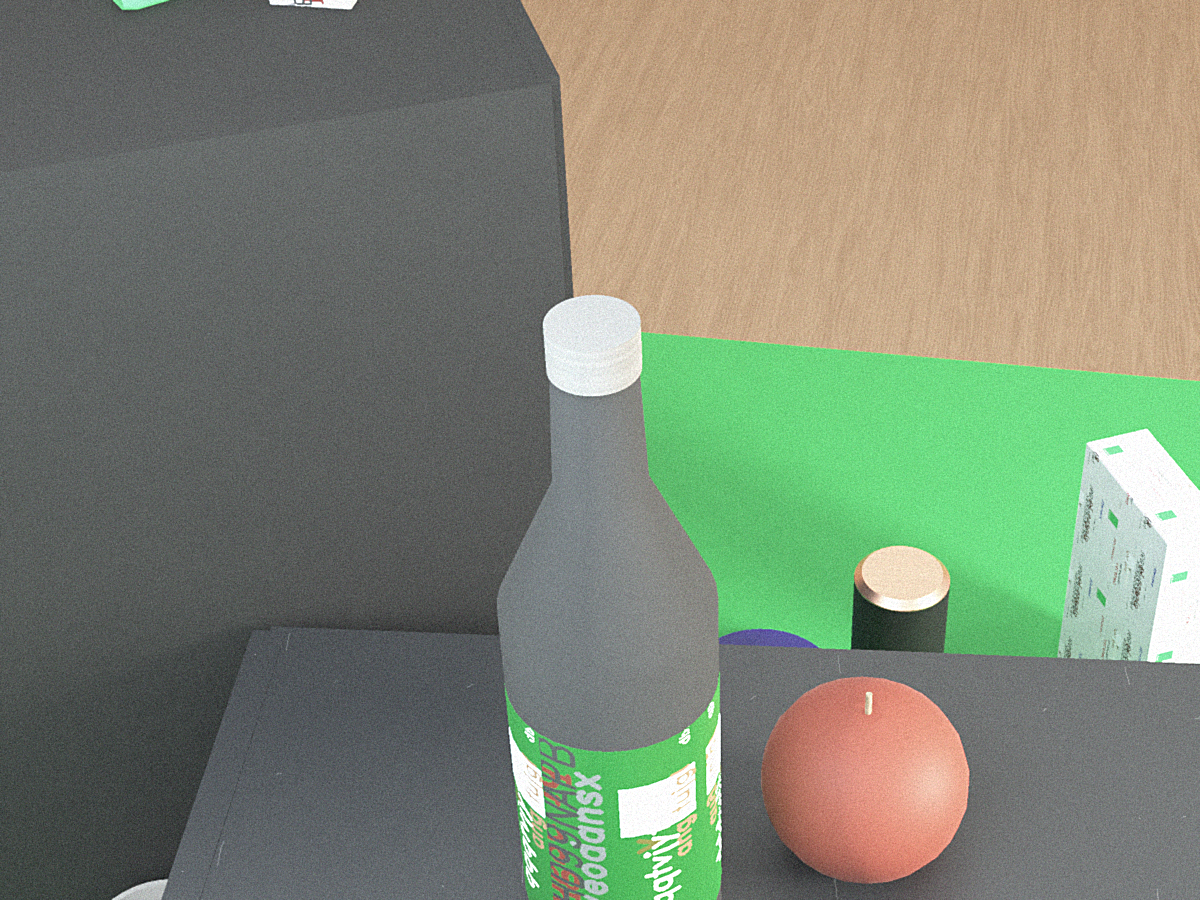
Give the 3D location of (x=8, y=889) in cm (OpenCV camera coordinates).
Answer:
(-30.3, 22.5, 102.6)

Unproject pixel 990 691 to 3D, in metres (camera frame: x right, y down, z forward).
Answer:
(0.176, 0.109, 0.900)

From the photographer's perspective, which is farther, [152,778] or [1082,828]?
[152,778]

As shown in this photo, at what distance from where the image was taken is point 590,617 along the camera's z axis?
2.137 feet

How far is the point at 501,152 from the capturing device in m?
0.84

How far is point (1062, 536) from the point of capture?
4.377ft

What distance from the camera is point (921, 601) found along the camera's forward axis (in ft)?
3.60

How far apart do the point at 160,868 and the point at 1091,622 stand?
1.808 feet

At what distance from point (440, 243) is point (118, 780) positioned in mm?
338

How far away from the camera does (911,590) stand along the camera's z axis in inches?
43.46

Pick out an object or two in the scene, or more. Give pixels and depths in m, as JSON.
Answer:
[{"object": "box", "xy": [1133, 557], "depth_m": 1.111}]

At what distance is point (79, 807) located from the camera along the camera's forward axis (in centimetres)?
100.4

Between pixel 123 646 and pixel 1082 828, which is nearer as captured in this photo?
pixel 1082 828

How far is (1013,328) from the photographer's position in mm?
3144

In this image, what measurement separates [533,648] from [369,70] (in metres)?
0.30

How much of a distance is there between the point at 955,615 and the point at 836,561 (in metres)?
0.09

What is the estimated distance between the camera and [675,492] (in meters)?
1.39

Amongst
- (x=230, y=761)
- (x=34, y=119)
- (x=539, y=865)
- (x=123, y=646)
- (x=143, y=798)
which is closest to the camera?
(x=539, y=865)
